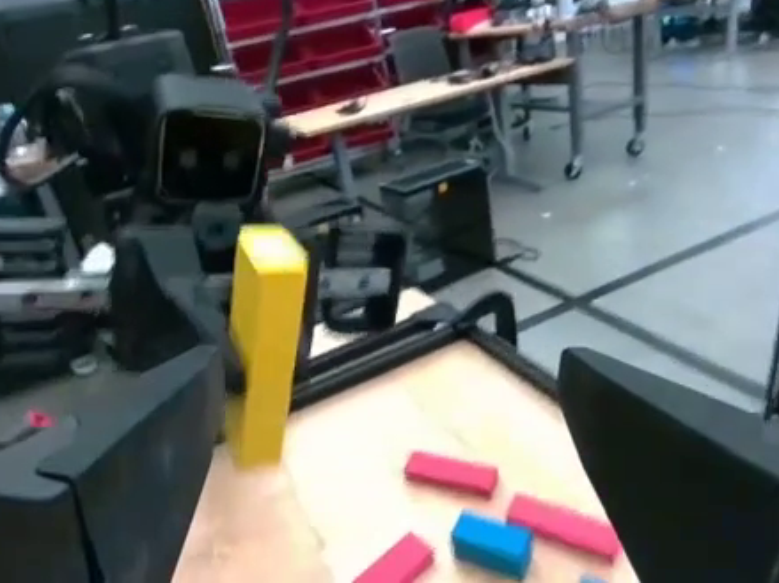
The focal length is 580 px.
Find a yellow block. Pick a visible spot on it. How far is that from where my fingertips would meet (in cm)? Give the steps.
Where the fingertips would meet: pixel (397, 366), depth ≈ 10.9 cm
Yellow block: pixel (267, 339), depth ≈ 16.8 cm
Ahead = object depth − fingertip depth = 16.8 − 10.9 = 5.9 cm
Right of the fingertips ≈ -3.2 cm
Down from the fingertips ≈ 0.2 cm
Straight-line distance = √(ahead² + right² + down²) = √(5.9² + (-3.2)² + 0.2²) = 6.7 cm
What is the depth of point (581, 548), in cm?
47.6
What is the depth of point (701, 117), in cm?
443.1
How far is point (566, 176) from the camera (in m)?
3.91
